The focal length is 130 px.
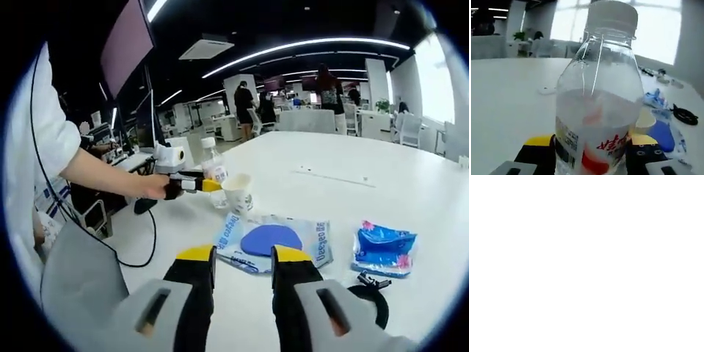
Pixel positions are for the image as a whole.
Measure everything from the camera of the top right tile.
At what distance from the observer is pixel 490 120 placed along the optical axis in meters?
0.178

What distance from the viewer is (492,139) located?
14.2 centimetres

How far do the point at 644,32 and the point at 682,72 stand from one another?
112.5 centimetres

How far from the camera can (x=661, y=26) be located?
6.436 feet

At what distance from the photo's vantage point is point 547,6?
415.2 centimetres

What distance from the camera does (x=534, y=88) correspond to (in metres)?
0.359

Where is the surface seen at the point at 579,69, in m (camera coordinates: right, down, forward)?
(-0.004, -0.010, 0.070)

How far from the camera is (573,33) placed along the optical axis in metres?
3.539

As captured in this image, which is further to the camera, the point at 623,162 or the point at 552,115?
the point at 552,115

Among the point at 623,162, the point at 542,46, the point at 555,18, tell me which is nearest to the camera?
the point at 623,162

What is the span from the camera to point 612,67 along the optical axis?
0.216 ft

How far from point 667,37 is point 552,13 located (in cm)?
399.1

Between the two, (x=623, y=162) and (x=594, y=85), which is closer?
(x=594, y=85)

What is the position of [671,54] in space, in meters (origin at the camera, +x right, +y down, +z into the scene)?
(1.618, -0.610, 1.945)

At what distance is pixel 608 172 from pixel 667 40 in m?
2.596

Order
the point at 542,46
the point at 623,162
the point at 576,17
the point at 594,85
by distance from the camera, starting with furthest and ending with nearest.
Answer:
the point at 576,17 > the point at 542,46 > the point at 623,162 > the point at 594,85

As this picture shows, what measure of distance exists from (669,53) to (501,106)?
2575 mm

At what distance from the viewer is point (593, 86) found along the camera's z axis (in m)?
0.065

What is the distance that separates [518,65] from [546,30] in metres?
4.496

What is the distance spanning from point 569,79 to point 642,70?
1332 mm

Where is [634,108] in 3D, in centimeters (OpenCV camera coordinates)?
(2.8, 1.3, 7.1)

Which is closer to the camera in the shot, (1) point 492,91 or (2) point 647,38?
(1) point 492,91

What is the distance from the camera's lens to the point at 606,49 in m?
0.066
